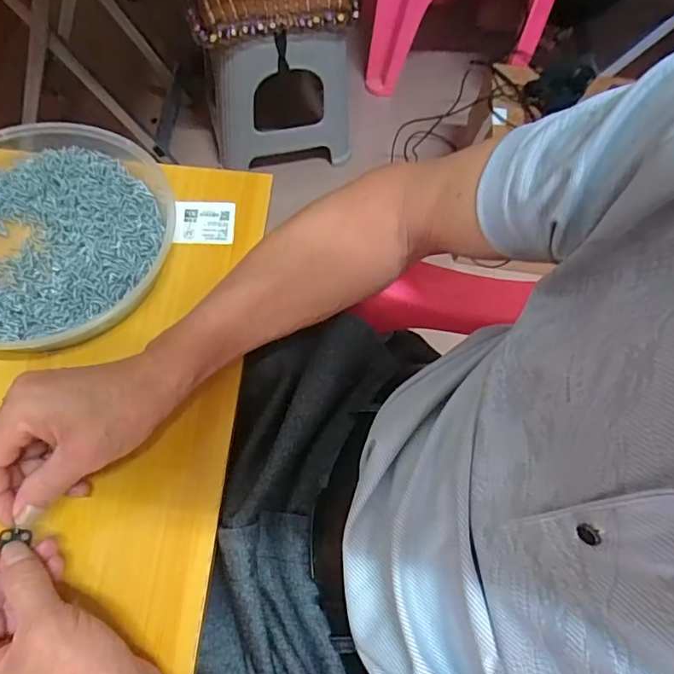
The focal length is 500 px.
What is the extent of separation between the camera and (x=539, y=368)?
0.28 metres

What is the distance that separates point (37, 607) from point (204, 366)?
0.17 m

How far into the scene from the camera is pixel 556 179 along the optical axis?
0.29 m

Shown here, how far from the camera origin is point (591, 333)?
265 millimetres

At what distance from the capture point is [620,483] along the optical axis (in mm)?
215

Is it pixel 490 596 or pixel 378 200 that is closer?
pixel 490 596

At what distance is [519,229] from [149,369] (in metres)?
0.25

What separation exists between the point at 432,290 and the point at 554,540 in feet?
0.87

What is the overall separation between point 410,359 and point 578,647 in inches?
12.38

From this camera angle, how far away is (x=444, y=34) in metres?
1.38

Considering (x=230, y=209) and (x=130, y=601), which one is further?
(x=230, y=209)

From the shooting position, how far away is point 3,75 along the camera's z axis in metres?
0.99

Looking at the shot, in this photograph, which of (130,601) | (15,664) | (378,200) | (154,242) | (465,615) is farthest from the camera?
(154,242)

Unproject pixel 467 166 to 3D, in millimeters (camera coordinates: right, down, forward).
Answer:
(85, -111, 352)

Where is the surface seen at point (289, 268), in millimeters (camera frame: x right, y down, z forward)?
(-36, -48, 366)

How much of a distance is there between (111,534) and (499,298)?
0.38 m

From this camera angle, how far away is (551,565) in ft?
0.77

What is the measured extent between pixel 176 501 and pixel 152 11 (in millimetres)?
1117

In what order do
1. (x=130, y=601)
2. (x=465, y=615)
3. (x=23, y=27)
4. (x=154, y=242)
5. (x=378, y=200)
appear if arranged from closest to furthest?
1. (x=465, y=615)
2. (x=130, y=601)
3. (x=378, y=200)
4. (x=154, y=242)
5. (x=23, y=27)

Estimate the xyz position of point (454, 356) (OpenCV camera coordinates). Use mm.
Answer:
(88, 17, 390)

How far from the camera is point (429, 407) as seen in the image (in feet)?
1.11

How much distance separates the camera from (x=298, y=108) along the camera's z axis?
43.21 inches
